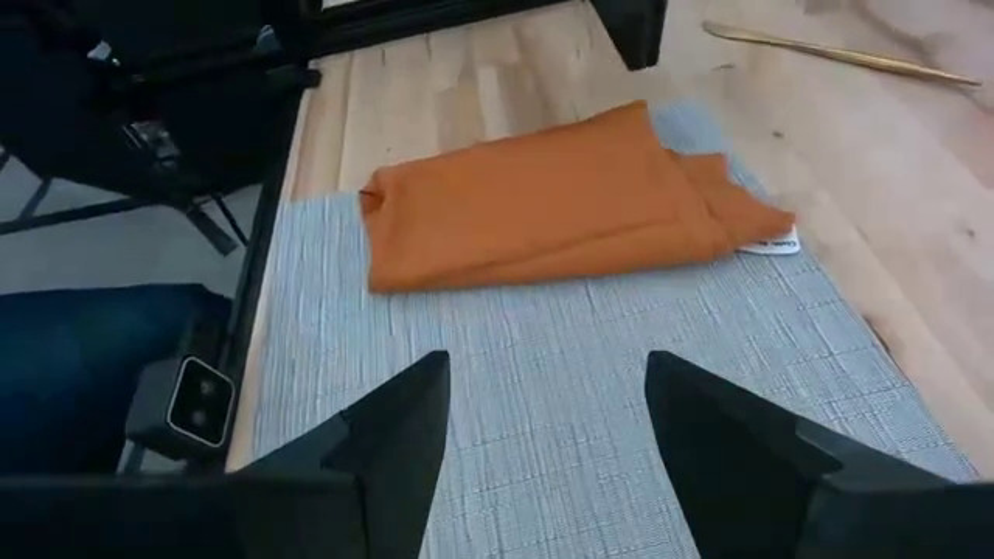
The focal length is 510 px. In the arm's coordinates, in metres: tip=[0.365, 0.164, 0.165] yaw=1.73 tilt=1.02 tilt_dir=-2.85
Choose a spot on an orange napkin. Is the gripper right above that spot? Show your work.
Orange napkin: at (570, 201)
Going straight down, the gripper lands at: (592, 530)
Error right in the image ≈ 0.008 m (as if seen from straight overhead; perspective puts the point's pixel left of the landing spot)
Error up in the image ≈ 0.205 m
Image right, in the arm's axes = (cos(yaw), sin(yaw)) = (cos(1.73), sin(1.73)) = (-0.159, 0.987)
Image up, in the arm's axes = (-sin(yaw), cos(yaw)) = (-0.987, -0.159)
Move = error right · image right + error up · image up = 0.008 · (-0.159, 0.987) + 0.205 · (-0.987, -0.159) = (-0.204, -0.025) m
New position = tip + move = (0.365, 0.164) + (-0.204, -0.025) = (0.161, 0.139) m
Length of the move = √((-0.204)² + (-0.025)²) = 0.206 m
Lined up (within 0.02 m)? 0.206 ≥ 0.02, so no
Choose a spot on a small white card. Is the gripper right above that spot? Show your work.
Small white card: at (785, 246)
Going straight down, the gripper lands at: (592, 530)
Error right in the image ≈ 0.138 m
Error up in the image ≈ 0.160 m
Image right, in the arm's axes = (cos(yaw), sin(yaw)) = (cos(1.73), sin(1.73)) = (-0.159, 0.987)
Image up, in the arm's axes = (-sin(yaw), cos(yaw)) = (-0.987, -0.159)
Move = error right · image right + error up · image up = 0.138 · (-0.159, 0.987) + 0.160 · (-0.987, -0.159) = (-0.180, 0.111) m
New position = tip + move = (0.365, 0.164) + (-0.180, 0.111) = (0.185, 0.275) m
Length of the move = √((-0.180)² + 0.111²) = 0.211 m
Lined up (within 0.02 m)? 0.211 ≥ 0.02, so no
